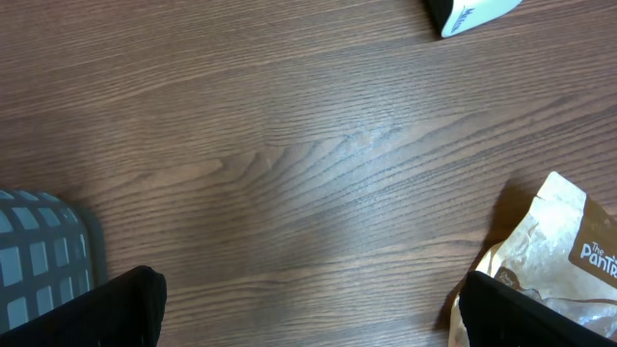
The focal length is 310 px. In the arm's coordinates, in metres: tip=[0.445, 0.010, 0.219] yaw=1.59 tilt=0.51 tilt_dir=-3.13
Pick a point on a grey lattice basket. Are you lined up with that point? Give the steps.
Grey lattice basket: pixel (52, 251)
Spot straight below the gripper: (306, 220)
Error right in the image ≈ -0.190 m
Error up in the image ≈ -0.018 m
Image right, in the arm's axes = (cos(yaw), sin(yaw)) = (cos(1.59), sin(1.59)) = (-0.019, 1.000)
Image up, in the arm's axes = (-sin(yaw), cos(yaw)) = (-1.000, -0.019)
Move = error right × image right + error up × image up = -0.190 × (-0.019, 1.000) + (-0.018) × (-1.000, -0.019) = (0.022, -0.190) m
New position = tip + move = (0.445, 0.010) + (0.022, -0.190) = (0.467, -0.180) m
Length of the move = √(0.022² + (-0.190)²) = 0.191 m
Lined up (within 0.02 m)? 0.191 ≥ 0.02, so no
